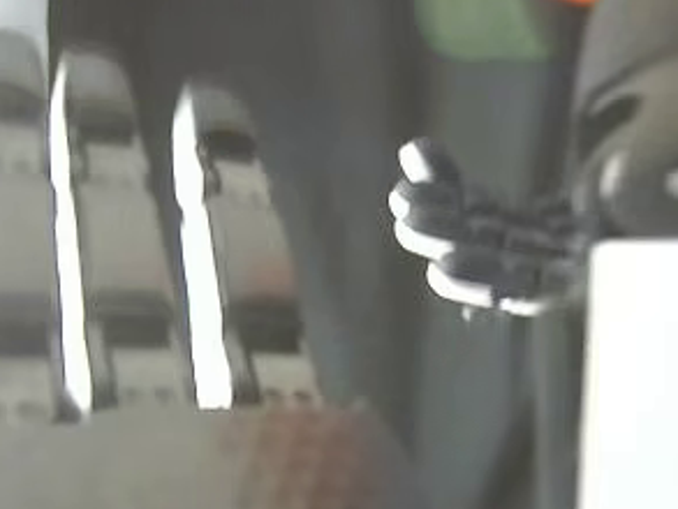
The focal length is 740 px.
What's the spatial distance between the point at (366, 350) and the point at (264, 24)?
1. 5 inches
2. 8 inches
3. 3 inches
4. 14 inches
4
Now find how far the point at (547, 47) is from the point at (299, 26).
1. 91 inches
2. 43 inches
3. 21 inches
4. 10 inches
4
How far back from the lens is the point at (366, 350)?
1. 62 inches
2. 125 inches
3. 251 inches
4. 31 inches
4
